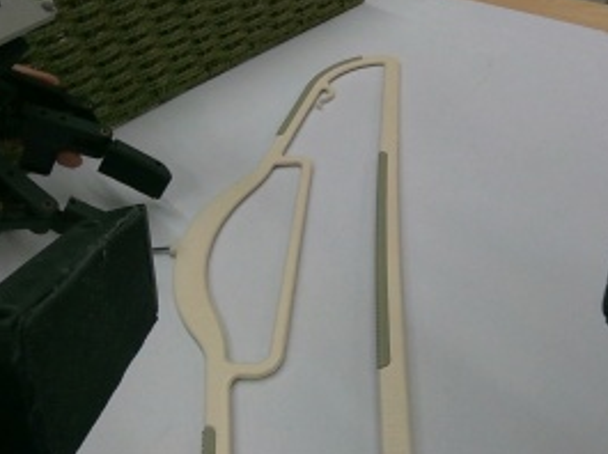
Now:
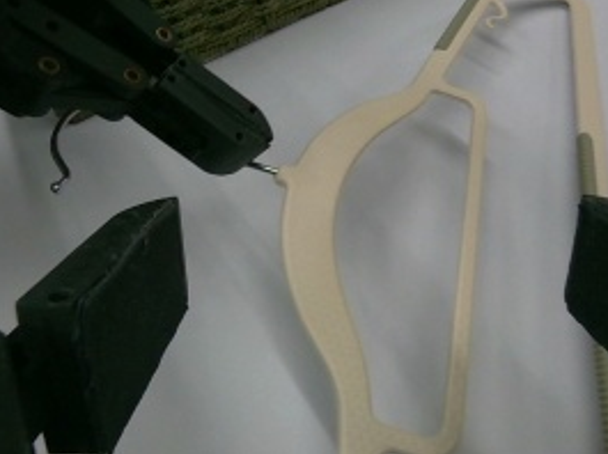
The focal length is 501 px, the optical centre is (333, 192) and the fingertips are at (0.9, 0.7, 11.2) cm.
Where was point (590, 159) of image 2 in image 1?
[385, 166]
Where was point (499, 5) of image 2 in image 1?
[327, 89]
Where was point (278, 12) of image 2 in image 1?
[168, 86]
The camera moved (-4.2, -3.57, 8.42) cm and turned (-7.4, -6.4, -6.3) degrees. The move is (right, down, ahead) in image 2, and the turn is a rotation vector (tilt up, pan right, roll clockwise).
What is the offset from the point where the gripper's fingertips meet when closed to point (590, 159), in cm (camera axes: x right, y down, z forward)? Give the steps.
Match in image 1: (385, 166)
Lens distortion: small
With the camera's turn undone = (385, 166) rotated by (7.4, 6.4, 6.3) degrees = (450, 109)
Parallax in x = 450 − 590 = -140 px
Pixels from centre = 450 − 333 = 117 px
Depth = (focal length × move right − pixels from centre × move ahead) ÷ parallax = (501 × (-4.2) − 117 × 8.42) ÷ (-140) = (-2104.2 − 985.14) ÷ (-140) = -3089.34 ÷ (-140) = 22.1 cm
Right of the camera = (x − centre x) × depth ÷ focal length = (590 − 333) × 22.1 ÷ 501 = 11.3 cm
Down from the camera = (y − centre y) × depth ÷ focal length = (159 − 192) × 22.1 ÷ 501 = -1.5 cm
From the fingertips = (right, down, depth) − fingertips = (11.3, -1.5, 22.1) − (0.9, 0.7, 11.2) = (10.4, -2.2, 10.9) cm
Between the fingers? no
